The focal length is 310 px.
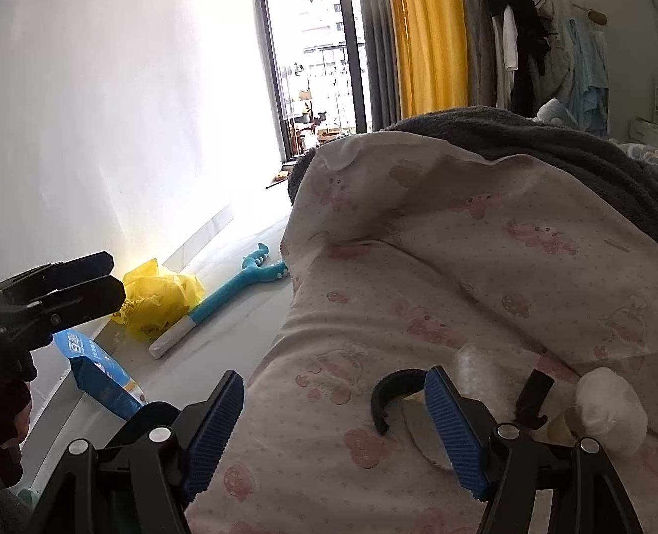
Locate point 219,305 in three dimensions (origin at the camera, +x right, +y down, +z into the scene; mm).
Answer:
(-384, 132, 1025)

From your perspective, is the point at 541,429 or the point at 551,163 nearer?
the point at 541,429

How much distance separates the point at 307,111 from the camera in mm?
2651

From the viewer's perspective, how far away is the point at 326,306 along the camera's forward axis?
0.976 feet

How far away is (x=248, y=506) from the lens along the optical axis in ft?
0.45

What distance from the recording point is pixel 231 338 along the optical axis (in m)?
0.90

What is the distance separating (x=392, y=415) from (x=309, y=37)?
3048 millimetres

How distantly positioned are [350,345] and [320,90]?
10.220ft

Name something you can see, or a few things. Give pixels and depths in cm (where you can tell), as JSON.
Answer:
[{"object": "pink-printed duvet", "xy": [510, 263], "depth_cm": 23.6}, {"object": "clear crumpled wrapper", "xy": [477, 366]}]

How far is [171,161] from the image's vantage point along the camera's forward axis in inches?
46.77

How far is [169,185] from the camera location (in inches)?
46.88

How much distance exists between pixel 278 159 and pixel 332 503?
235.8cm

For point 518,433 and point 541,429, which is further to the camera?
point 541,429

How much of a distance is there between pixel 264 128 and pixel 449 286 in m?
2.06

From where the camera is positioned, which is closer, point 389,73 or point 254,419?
point 254,419

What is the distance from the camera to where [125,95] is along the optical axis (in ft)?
2.82

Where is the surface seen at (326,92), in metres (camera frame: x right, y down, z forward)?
(-0.030, -1.781, 2.780)

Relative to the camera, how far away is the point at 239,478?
157 mm
